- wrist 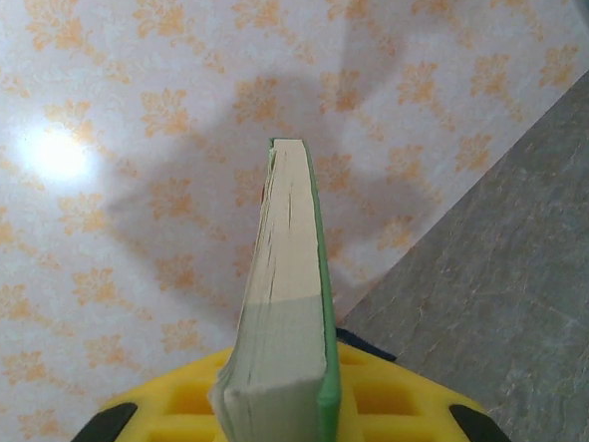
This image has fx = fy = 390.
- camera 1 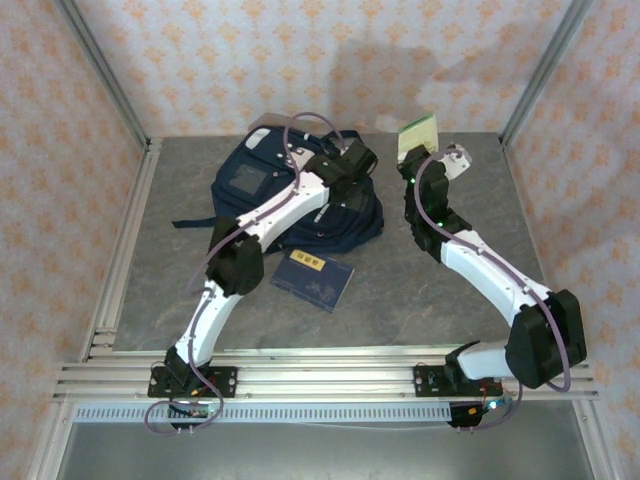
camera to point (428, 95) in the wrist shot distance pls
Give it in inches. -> 17.9 inches or so.
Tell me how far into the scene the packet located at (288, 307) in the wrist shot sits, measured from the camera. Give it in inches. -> Around 2.8 inches.
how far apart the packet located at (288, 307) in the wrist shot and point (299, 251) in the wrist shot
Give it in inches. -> roughly 0.7 inches
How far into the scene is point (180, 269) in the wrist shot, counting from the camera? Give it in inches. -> 18.6 inches, roughly.
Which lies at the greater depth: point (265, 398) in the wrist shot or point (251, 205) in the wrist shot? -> Point (251, 205) in the wrist shot is deeper.
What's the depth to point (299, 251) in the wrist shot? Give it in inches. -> Point (299, 251) in the wrist shot sits about 3.4 inches away.
